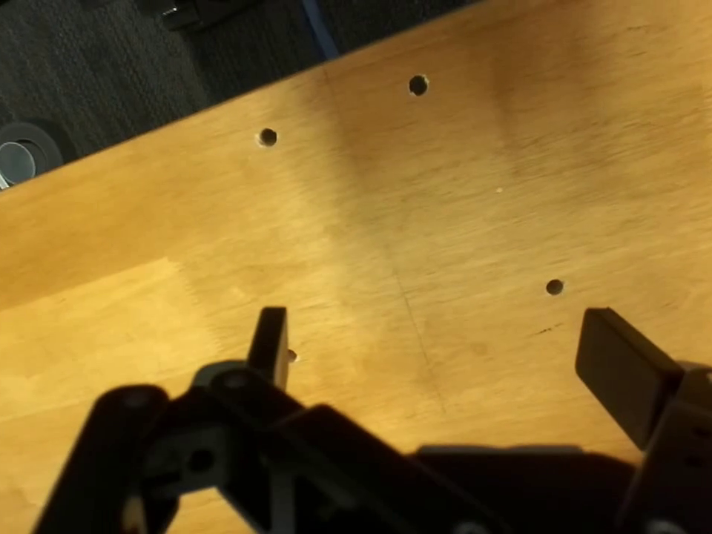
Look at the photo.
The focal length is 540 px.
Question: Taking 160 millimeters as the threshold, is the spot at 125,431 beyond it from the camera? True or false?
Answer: False

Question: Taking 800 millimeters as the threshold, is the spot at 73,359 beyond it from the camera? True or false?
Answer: False

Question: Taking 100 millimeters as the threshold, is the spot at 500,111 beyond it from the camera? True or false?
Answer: True

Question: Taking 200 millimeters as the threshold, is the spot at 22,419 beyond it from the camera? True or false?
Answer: True

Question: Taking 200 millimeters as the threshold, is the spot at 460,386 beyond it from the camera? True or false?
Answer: True

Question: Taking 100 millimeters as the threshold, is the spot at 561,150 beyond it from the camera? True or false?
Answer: True

